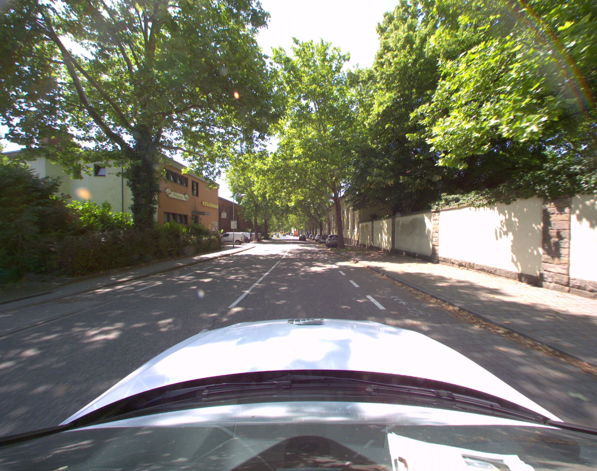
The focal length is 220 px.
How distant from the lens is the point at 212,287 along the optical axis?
651 centimetres

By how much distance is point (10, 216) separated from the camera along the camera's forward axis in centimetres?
789

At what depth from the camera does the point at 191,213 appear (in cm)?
2177

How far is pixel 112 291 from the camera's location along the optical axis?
6226 millimetres

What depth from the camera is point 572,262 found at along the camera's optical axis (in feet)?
16.9

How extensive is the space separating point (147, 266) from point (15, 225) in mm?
4101

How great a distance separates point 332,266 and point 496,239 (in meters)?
6.20

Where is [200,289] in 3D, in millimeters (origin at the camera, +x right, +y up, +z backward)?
(-2871, -1536, -6274)

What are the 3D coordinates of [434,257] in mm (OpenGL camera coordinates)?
(6528, -1114, -11052)

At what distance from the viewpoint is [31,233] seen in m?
7.96

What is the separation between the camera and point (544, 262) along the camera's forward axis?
5.75 m

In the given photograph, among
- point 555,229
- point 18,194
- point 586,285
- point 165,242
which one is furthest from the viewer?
point 165,242

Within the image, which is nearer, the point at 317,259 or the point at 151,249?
the point at 151,249

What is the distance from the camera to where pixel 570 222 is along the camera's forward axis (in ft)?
17.1

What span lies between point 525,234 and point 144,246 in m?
14.4

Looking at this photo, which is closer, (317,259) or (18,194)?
(18,194)

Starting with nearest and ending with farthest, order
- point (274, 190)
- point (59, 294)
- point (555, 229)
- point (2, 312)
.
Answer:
point (2, 312), point (555, 229), point (59, 294), point (274, 190)

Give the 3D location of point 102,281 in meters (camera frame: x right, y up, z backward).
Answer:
(-6.57, -1.53, -7.33)

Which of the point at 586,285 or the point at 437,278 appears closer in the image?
the point at 586,285

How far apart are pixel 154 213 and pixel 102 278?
4805 mm

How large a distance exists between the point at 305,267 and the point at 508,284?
6938mm

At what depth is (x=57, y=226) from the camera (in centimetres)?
944

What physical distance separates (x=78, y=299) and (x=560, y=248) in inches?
466
